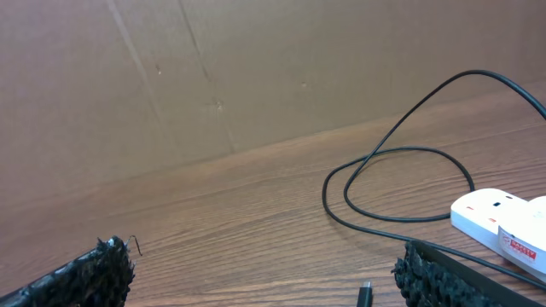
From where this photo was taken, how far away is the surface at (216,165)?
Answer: 62.9 centimetres
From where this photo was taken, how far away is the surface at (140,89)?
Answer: 61.6 centimetres
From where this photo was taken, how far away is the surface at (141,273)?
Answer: 37.9 centimetres
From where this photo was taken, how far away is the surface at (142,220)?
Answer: 50.4 centimetres
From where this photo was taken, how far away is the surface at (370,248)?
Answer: 30.9 centimetres
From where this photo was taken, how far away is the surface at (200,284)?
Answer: 33.2 centimetres
